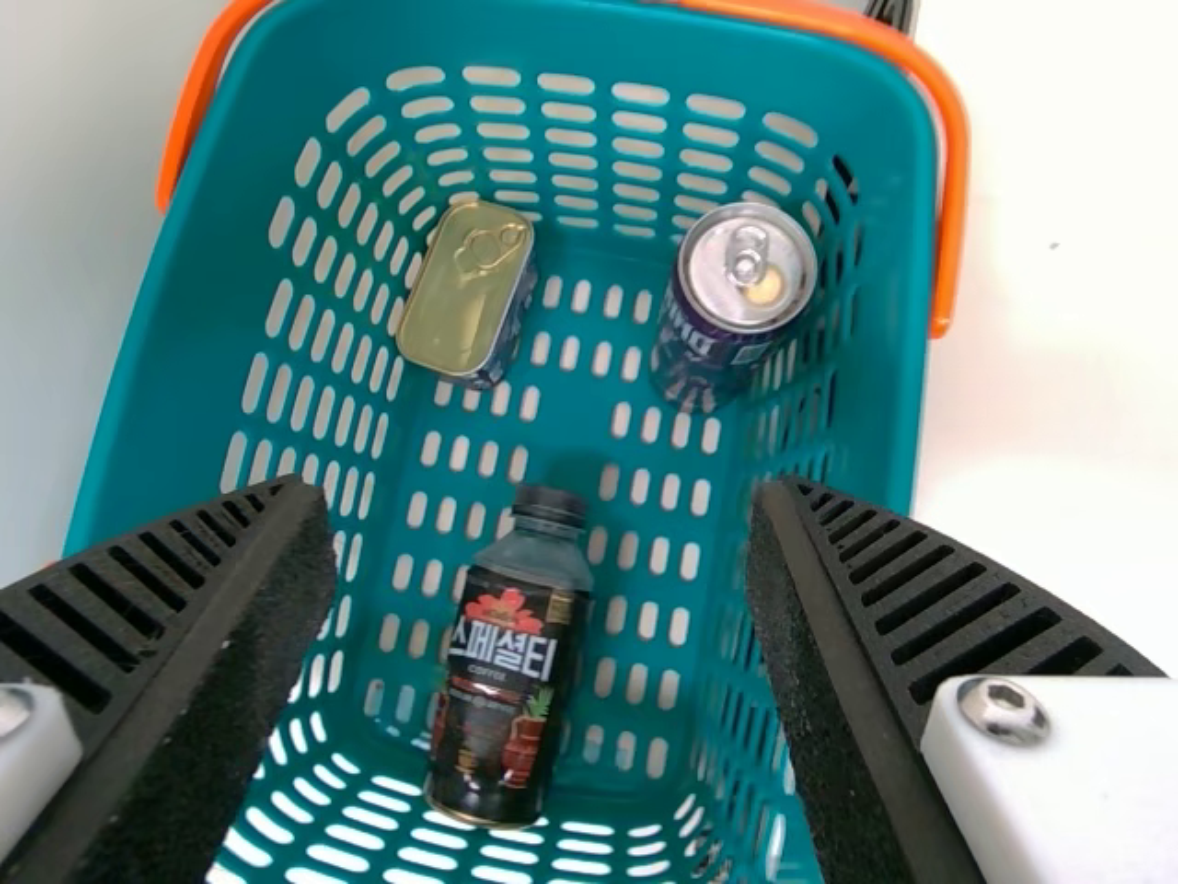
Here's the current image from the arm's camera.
### Farther one, the flat tin or the coffee bottle?
the flat tin

### In the real world, how long is the coffee bottle? A rough figure will do.
approximately 16 centimetres

